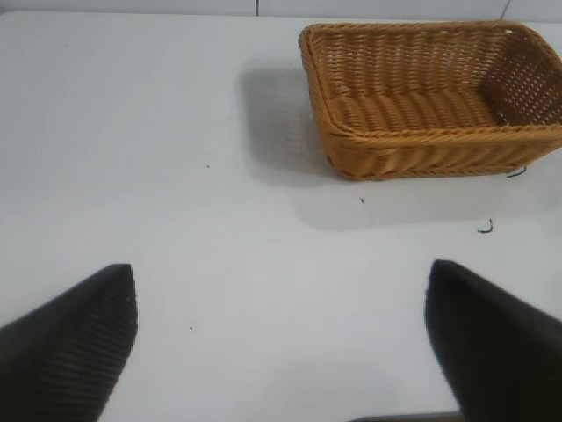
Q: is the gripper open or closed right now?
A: It looks open, with a wide gap between the two dark fingers.
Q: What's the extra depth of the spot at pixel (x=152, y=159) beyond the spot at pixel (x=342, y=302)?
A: 8.6 cm
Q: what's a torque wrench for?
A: It tightens a bolt or nut to a specific torque.
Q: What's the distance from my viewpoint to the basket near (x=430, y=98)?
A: 55.3 cm
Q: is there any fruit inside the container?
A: No, the container looks empty.
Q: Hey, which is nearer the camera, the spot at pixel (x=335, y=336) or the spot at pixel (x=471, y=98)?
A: The spot at pixel (x=335, y=336)
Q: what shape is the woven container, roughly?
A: Roughly rectangular
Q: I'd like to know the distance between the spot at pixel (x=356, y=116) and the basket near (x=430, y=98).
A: 10.2 cm
